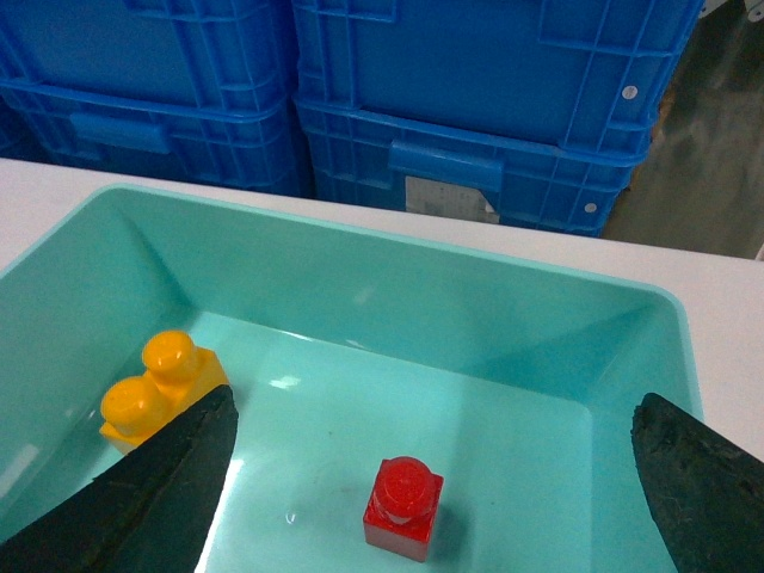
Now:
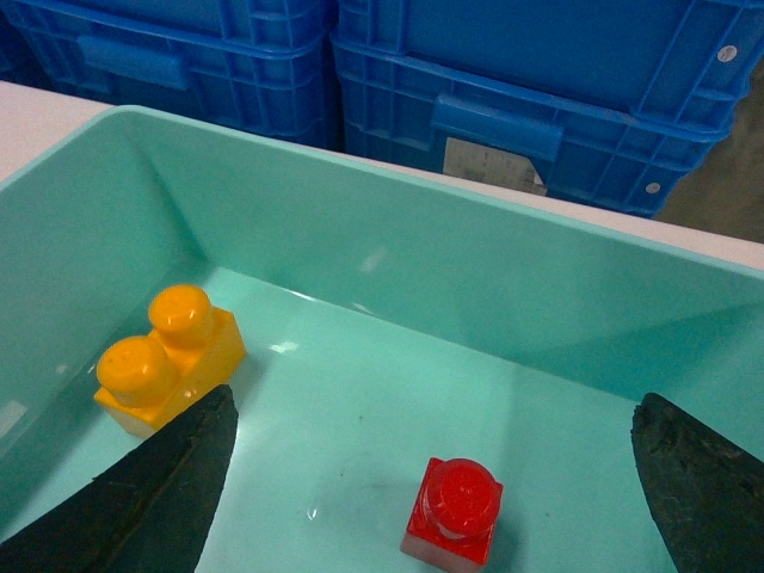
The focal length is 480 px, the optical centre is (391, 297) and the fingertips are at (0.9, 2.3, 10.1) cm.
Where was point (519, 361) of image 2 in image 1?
[468, 373]
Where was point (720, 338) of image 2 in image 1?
[621, 337]
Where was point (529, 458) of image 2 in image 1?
[476, 455]
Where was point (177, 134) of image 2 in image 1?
[159, 205]
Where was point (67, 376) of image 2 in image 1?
[74, 419]
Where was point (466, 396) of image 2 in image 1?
[421, 407]
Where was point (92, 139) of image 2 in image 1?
[87, 214]
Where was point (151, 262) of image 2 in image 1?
[143, 313]
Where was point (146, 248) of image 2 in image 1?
[138, 302]
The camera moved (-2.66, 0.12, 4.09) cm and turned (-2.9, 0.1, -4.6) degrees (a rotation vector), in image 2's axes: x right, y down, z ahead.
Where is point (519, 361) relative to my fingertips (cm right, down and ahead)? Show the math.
In image 1: (468, 373)
Lens distortion: small
Without the rotation = (468, 373) rotated by (2.9, -0.1, 4.6) degrees = (461, 354)
Shift in x = 461 - 519 = -58 px
Pixels from centre = 461 - 391 = 70 px
Depth = (focal length · move right - pixels from centre · move ahead) / shift = (480 · (-2.66) - 70 · 4.09) / (-58) = (-1276.8 - 286.3) / (-58) = -1563.1 / (-58) = 26.9 cm
Right of the camera = (x - centre x) · depth / focal length = (519 - 391) · 26.9 / 480 = 7.2 cm
Down from the camera = (y - centre y) · depth / focal length = (361 - 297) · 26.9 / 480 = 3.6 cm
Offset = (right, down, depth) - fingertips = (7.2, 3.6, 26.9) - (0.9, 2.3, 10.1) = (6.3, 1.3, 16.8) cm
Between the fingers? no
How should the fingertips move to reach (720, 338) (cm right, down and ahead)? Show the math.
In image 1: (621, 337)
Lens distortion: small
Without the rotation = (621, 337) rotated by (2.9, -0.1, 4.6) degrees = (616, 331)
Shift in x = 616 - 720 = -104 px
Pixels from centre = 616 - 391 = 225 px
Depth = (focal length · move right - pixels from centre · move ahead) / shift = (480 · (-2.66) - 225 · 4.09) / (-104) = (-1276.8 - 920.25) / (-104) = -2197.05 / (-104) = 21.1 cm
Right of the camera = (x - centre x) · depth / focal length = (720 - 391) · 21.1 / 480 = 14.5 cm
Down from the camera = (y - centre y) · depth / focal length = (338 - 297) · 21.1 / 480 = 1.8 cm
Offset = (right, down, depth) - fingertips = (14.5, 1.8, 21.1) - (0.9, 2.3, 10.1) = (13.6, -0.5, 11.0) cm
Between the fingers? no
